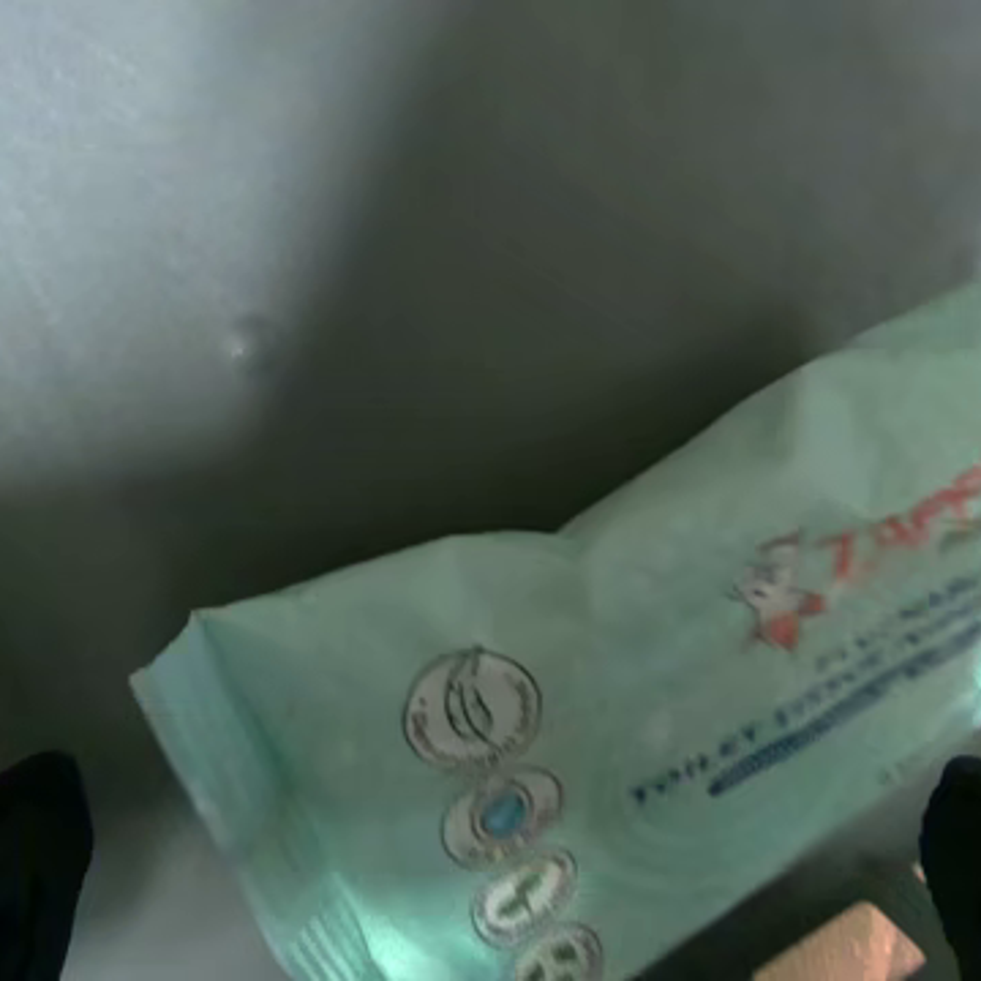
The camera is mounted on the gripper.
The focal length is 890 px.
- shift to point the gripper at the mint wipes pack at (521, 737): 0.1 inches right, 0.3 inches up
- depth to the mint wipes pack: 3.7 inches
